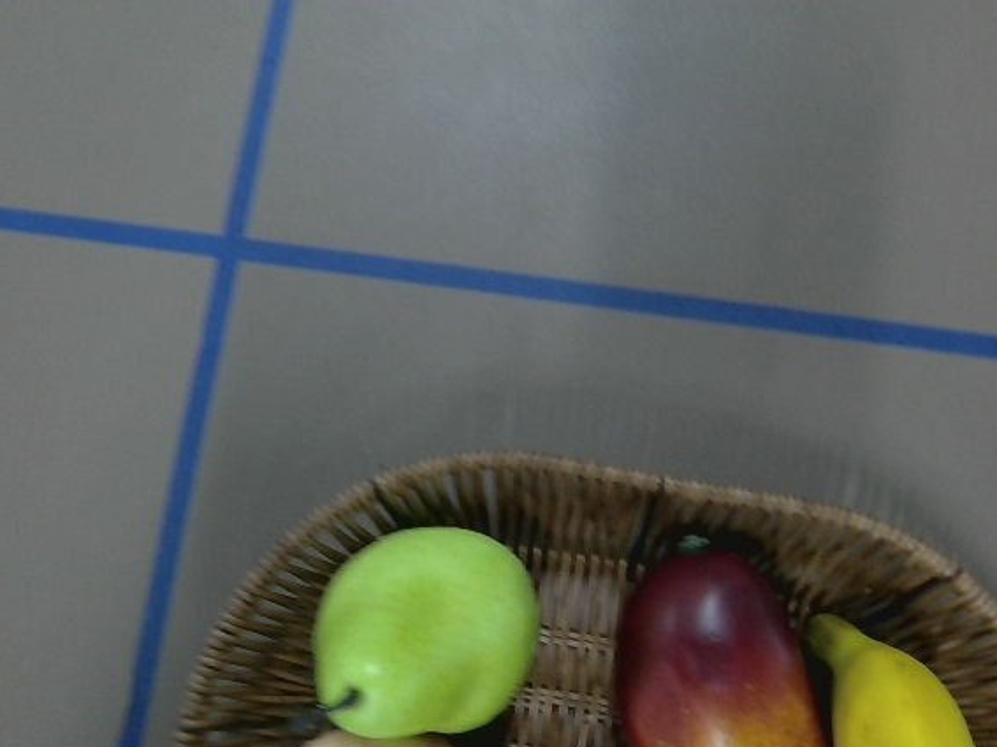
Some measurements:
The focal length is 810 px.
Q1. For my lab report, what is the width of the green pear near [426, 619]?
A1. approximately 7.0 centimetres

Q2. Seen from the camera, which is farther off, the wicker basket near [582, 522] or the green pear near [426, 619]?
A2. the wicker basket

